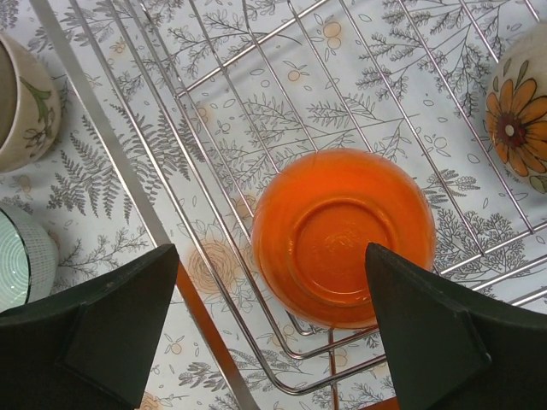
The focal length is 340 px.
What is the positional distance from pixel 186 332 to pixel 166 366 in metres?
0.036

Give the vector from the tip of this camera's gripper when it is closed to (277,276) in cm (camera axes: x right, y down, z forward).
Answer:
(0.3, 1.7, 2.9)

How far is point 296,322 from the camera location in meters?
0.257

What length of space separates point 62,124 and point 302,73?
0.214 meters

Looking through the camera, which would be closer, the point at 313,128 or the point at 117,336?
the point at 117,336

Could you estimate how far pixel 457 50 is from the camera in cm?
22.8

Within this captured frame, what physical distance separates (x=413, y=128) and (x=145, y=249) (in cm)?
22.9

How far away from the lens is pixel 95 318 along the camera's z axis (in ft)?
0.268

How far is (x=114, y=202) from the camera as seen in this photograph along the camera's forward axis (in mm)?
285

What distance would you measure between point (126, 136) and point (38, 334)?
24.7cm

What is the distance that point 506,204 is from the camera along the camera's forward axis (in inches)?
8.87

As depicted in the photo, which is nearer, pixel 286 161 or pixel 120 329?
pixel 120 329

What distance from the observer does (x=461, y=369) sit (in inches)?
2.88

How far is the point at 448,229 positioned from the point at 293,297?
5.08 inches

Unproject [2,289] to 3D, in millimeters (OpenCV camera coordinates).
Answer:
(-256, 76, 312)

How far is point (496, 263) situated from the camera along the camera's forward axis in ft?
0.748

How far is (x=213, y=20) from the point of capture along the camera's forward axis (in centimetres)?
26.2

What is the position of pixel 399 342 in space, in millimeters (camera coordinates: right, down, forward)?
(41, 44, 109)

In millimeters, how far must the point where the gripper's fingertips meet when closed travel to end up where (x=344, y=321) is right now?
61

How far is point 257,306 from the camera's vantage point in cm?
26.3

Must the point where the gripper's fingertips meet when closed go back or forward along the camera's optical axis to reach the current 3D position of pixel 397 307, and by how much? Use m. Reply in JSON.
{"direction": "back", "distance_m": 0.039}

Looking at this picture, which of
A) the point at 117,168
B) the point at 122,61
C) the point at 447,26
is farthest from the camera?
the point at 122,61

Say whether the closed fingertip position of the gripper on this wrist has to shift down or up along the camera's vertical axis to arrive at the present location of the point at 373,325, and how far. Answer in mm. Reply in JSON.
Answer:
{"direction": "down", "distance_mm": 43}

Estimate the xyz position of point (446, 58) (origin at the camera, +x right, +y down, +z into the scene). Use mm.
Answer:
(119, -104, 229)

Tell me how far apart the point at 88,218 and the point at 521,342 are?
31.1 centimetres

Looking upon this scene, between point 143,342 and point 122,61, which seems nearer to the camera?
point 143,342

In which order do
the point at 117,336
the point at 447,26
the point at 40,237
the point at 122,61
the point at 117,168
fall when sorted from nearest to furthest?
the point at 117,336 → the point at 117,168 → the point at 447,26 → the point at 40,237 → the point at 122,61
